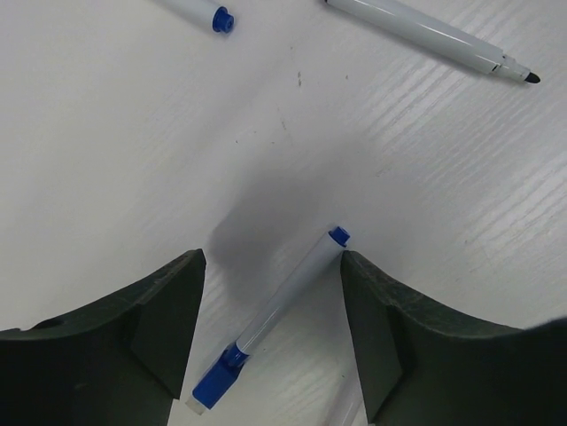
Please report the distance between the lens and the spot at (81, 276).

Somewhere near 17.3 cm.

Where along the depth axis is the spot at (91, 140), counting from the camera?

It's roughly 15.9 cm from the lens.

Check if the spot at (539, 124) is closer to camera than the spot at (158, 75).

Yes

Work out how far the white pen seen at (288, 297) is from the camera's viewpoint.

Looks like 15.4 cm.

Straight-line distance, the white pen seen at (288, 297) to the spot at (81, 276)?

10.5 cm

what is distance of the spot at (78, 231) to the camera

Its depth is about 16.9 cm.

